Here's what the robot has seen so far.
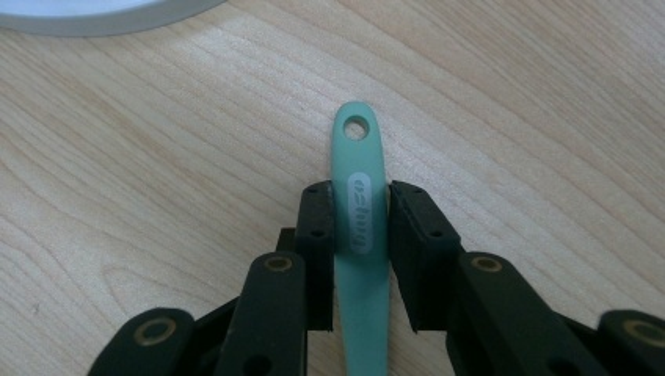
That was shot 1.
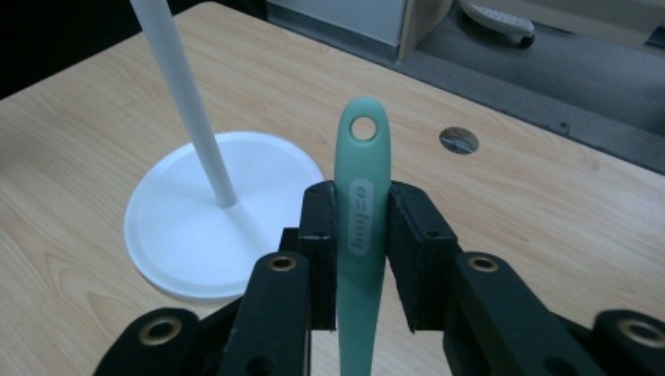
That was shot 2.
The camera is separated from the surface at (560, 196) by 38.0 centimeters.
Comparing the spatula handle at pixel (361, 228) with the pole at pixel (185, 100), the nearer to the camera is the spatula handle.
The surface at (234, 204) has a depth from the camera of 35.3 centimeters.
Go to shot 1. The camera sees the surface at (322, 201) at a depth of 8.4 centimeters.
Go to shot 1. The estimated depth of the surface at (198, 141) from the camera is 11.1 centimeters.
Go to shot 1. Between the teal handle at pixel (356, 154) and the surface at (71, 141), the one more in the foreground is the teal handle at pixel (356, 154).
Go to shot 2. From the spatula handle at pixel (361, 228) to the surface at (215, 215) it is 27.5 centimeters.
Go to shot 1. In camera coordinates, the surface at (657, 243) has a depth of 11.1 centimeters.
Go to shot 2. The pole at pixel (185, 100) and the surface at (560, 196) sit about 39.3 centimeters from each other.
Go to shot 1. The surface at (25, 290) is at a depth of 11.1 centimeters.
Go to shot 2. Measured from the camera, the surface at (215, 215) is 34.5 centimeters away.
